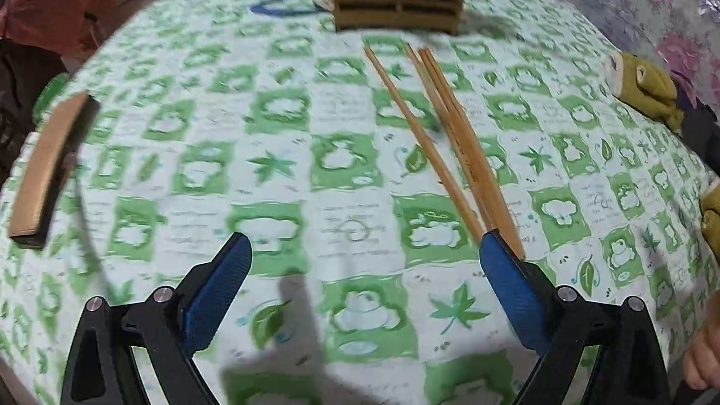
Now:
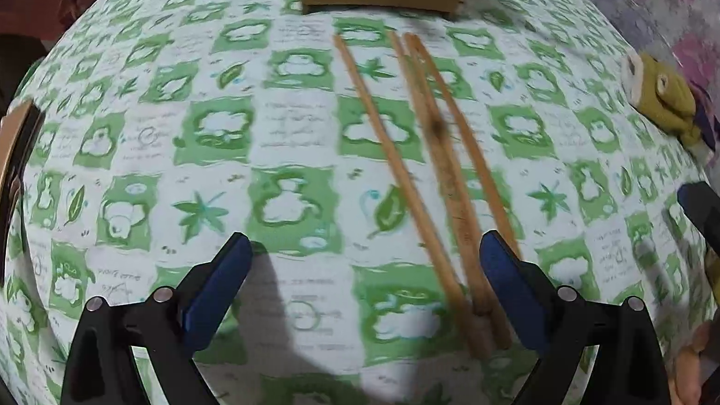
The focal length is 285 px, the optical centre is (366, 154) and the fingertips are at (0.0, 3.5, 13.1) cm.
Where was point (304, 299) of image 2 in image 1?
[356, 218]
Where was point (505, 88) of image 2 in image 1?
[498, 83]
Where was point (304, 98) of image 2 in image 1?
[346, 90]
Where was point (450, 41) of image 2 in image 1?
[453, 51]
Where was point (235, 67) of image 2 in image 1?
[289, 69]
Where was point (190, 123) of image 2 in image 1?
[258, 106]
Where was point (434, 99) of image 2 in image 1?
[443, 91]
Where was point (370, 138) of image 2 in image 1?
[398, 115]
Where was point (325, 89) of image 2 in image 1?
[362, 84]
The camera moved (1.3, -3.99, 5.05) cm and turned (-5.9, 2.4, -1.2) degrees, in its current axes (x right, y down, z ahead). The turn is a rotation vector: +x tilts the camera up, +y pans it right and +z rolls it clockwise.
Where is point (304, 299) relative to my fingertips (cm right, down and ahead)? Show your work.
In image 1: (356, 218)
Lens distortion: too large to triangulate
Depth by eye ≈ 10.3 cm
Right of the camera ≈ -2.5 cm
Down from the camera ≈ 5.8 cm
Offset = (right, down, depth) − fingertips = (-2.5, 5.8, 10.3) − (0.0, 3.5, 13.1) = (-2.5, 2.3, -2.8) cm
Between the fingers? maybe
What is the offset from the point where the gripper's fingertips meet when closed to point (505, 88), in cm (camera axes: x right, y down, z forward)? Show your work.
In image 1: (498, 83)
Lens distortion: significant, but it mostly cancels in the depth
With the camera's turn undone = (498, 83) rotated by (5.9, -2.4, 1.2) degrees = (489, 55)
Parallax in y = 55 − 88 = -33 px
Pixels from centre = 55 − 154 = -99 px
Depth = (focal length × move down − pixels from centre × move ahead) / parallax = (285 × (-3.99) − (-99) × 5.05) / (-33) = (-1137.15 − (-499.95)) / (-33) = -637.2 / (-33) = 19.3 cm
Right of the camera ≈ 10.4 cm
Down from the camera ≈ -5.0 cm
Offset = (right, down, depth) − fingertips = (10.4, -5.0, 19.3) − (0.0, 3.5, 13.1) = (10.4, -8.5, 6.2) cm
Between the fingers? no
